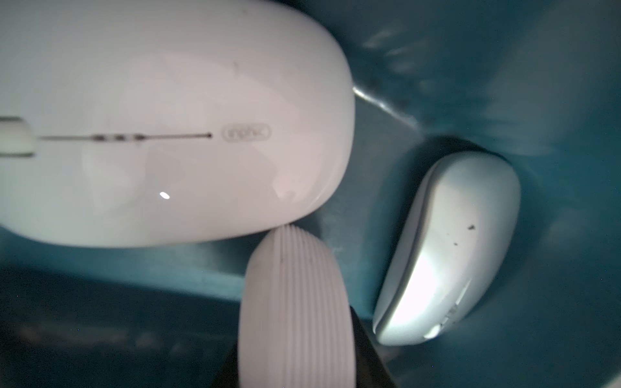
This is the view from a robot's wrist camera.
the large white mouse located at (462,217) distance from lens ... 95 mm
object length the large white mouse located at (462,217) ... 101 mm
